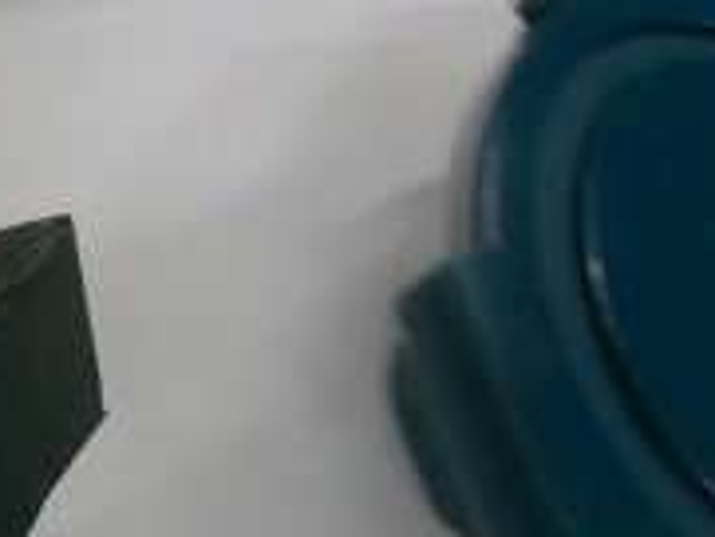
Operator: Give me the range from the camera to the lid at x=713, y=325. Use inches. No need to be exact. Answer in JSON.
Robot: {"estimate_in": 6}
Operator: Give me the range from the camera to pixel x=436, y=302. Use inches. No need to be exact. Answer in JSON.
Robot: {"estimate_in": 6}
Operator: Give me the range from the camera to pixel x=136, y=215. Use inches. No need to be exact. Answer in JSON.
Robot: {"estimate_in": 7}
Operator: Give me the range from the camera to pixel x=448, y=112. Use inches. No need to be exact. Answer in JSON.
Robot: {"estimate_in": 9}
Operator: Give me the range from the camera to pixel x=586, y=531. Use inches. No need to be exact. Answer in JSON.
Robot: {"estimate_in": 5}
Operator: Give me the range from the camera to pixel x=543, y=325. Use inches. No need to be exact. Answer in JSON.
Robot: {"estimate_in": 5}
